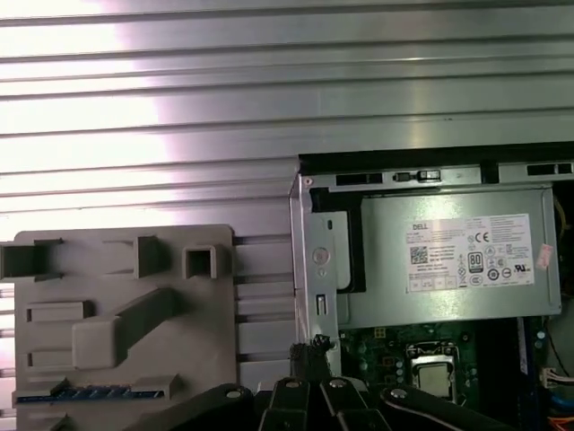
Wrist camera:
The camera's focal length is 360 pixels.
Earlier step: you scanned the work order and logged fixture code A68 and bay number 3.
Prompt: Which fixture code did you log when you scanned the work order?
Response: Fixture code A68

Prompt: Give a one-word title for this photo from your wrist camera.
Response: Disassembly

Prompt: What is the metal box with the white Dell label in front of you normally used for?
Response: Supplying power to a computer

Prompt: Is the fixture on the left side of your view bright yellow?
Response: No, the fixture on the left is grey.

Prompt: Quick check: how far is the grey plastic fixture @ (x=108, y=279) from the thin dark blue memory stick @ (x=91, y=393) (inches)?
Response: 4.2

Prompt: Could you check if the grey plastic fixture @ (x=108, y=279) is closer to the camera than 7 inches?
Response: No.

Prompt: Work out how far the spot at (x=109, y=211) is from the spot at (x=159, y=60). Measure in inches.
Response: 6.5

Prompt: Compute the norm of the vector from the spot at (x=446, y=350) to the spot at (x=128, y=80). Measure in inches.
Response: 16.7

